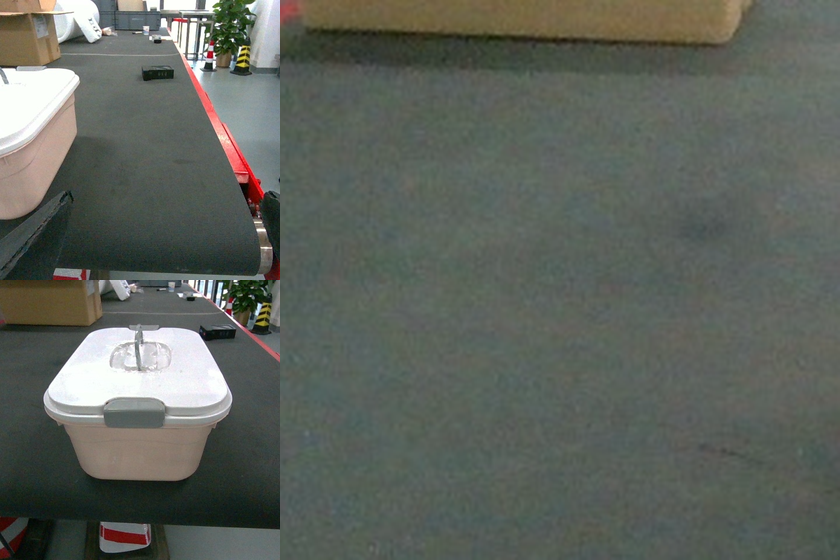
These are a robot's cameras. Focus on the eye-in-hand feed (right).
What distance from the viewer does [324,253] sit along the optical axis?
778 mm

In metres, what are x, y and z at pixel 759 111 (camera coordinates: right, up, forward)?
(0.173, 0.146, 1.022)

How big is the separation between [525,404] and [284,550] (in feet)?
0.458

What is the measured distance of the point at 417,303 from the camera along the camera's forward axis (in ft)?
2.296

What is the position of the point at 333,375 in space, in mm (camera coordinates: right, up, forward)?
(-114, -50, 626)

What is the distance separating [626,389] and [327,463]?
0.145 m

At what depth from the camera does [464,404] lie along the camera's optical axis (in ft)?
1.924

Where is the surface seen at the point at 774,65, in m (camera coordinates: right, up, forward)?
(0.210, 0.212, 1.159)

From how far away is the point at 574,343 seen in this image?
0.639 metres

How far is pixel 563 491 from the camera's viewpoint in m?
0.510

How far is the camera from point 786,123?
98.4 cm

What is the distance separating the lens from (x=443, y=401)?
0.591 m

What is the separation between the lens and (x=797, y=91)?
107.7cm

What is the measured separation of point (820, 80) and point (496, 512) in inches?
28.54

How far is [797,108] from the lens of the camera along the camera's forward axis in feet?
3.341
